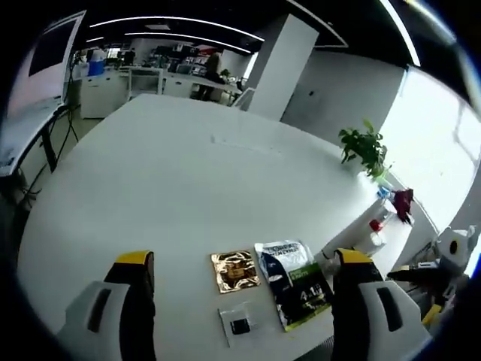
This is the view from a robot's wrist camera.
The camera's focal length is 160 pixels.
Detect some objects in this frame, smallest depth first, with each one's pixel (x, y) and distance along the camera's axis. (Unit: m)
gold foil packet: [234, 271], 0.205 m
green potted plant: [363, 151], 0.737 m
white cabinet: [174, 86], 1.787 m

